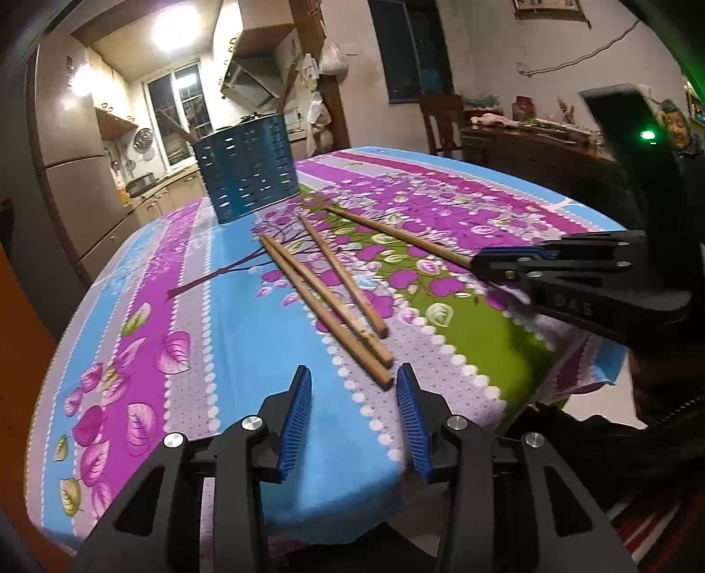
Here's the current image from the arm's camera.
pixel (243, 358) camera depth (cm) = 16.0
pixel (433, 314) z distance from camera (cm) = 16.3
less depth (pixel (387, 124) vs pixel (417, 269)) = pixel (417, 269)
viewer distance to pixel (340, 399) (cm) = 12.9
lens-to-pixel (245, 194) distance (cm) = 37.1
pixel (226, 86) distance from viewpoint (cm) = 209.9
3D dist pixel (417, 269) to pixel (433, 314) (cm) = 5.1
